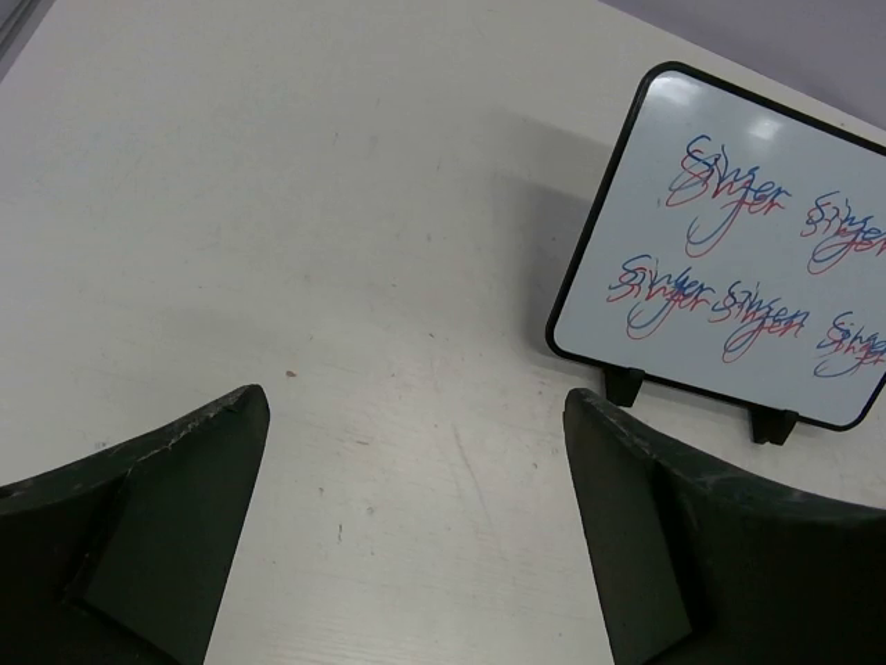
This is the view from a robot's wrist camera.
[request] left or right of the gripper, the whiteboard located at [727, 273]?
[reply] Right
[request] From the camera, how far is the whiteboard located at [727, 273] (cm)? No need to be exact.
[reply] 40cm
